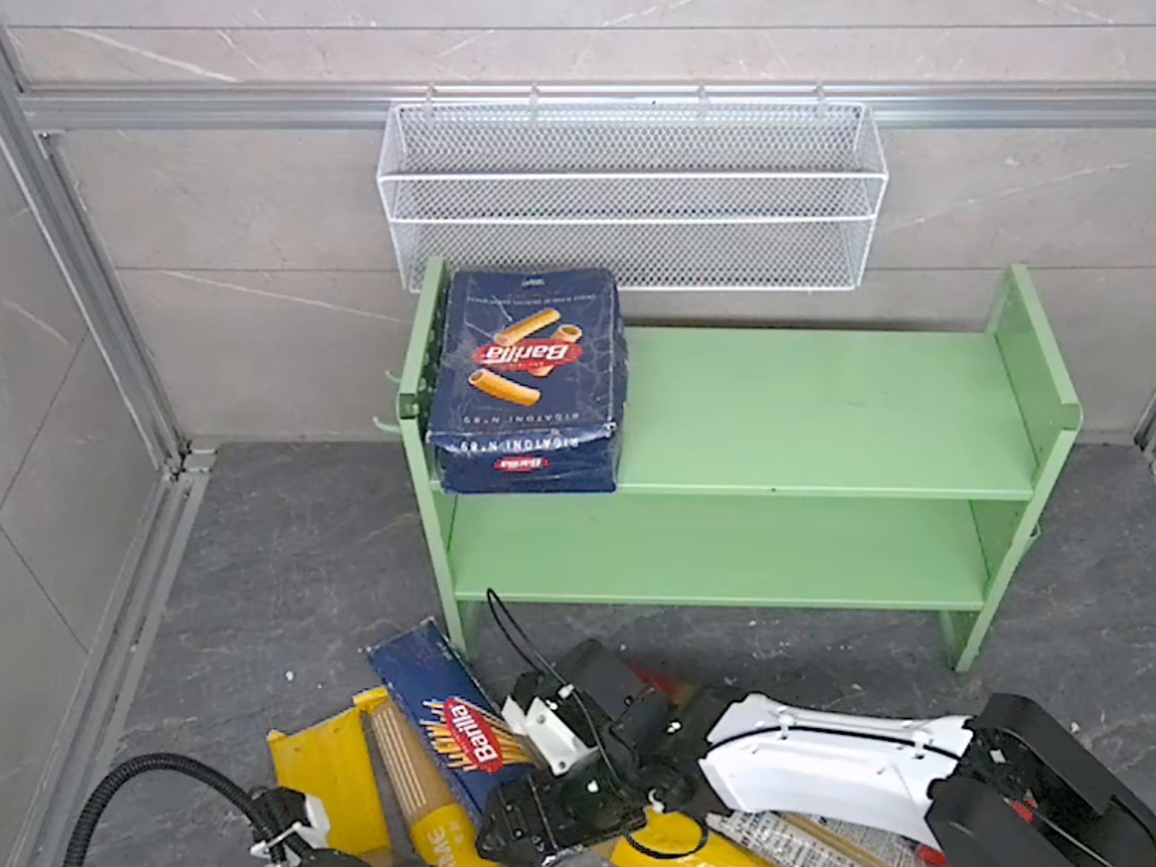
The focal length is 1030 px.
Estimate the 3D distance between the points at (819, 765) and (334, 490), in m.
0.762
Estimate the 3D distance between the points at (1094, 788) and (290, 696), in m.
0.743
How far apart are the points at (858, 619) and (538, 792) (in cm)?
43.0
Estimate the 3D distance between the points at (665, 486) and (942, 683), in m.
0.399
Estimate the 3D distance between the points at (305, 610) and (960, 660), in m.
0.664
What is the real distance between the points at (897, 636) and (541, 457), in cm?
47.9
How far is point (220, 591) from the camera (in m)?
1.094
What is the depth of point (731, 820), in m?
0.888
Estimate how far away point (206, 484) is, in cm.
119.9
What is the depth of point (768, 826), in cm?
88.1
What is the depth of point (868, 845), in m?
0.877
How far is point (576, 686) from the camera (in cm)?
73.7
